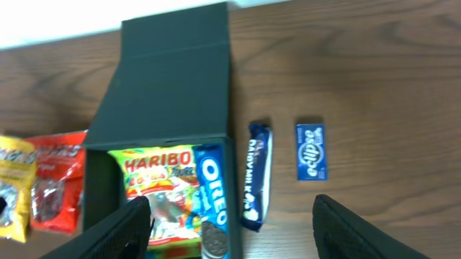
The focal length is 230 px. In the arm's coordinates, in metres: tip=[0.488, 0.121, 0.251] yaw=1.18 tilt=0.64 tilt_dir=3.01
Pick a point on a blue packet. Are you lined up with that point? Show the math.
Blue packet: pixel (256, 188)
Where the gripper would land if lowered straight down: (260, 185)
Gap right in the picture ≈ -0.005 m
Gap up in the picture ≈ -0.003 m
Picture right, in the arm's axes = (cos(yaw), sin(yaw)) = (cos(1.18), sin(1.18)) = (0.381, 0.925)
Picture up, in the arm's axes = (-sin(yaw), cos(yaw)) = (-0.925, 0.381)
Move = gap right × picture right + gap up × picture up = -0.005 × (0.381, 0.925) + (-0.003) × (-0.925, 0.381) = (0.001, -0.006) m
Goal = tip + move = (0.488, 0.121) + (0.001, -0.006) = (0.489, 0.115) m
Length of the move = √(0.001² + (-0.006)²) = 0.006 m
Lined up (within 0.02 m)? 0.006 < 0.02, so yes
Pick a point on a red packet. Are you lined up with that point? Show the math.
Red packet: pixel (58, 185)
Where the gripper would land if lowered straight down: (260, 185)
Gap right in the picture ≈ -0.312 m
Gap up in the picture ≈ -0.005 m
Picture right, in the arm's axes = (cos(yaw), sin(yaw)) = (cos(1.18), sin(1.18)) = (0.381, 0.925)
Picture up, in the arm's axes = (-sin(yaw), cos(yaw)) = (-0.925, 0.381)
Move = gap right × picture right + gap up × picture up = -0.312 × (0.381, 0.925) + (-0.005) × (-0.925, 0.381) = (-0.114, -0.291) m
Goal = tip + move = (0.488, 0.121) + (-0.114, -0.291) = (0.374, -0.170) m
Length of the move = √((-0.114)² + (-0.291)²) = 0.313 m
Lined up (within 0.02 m)? 0.313 ≥ 0.02, so no
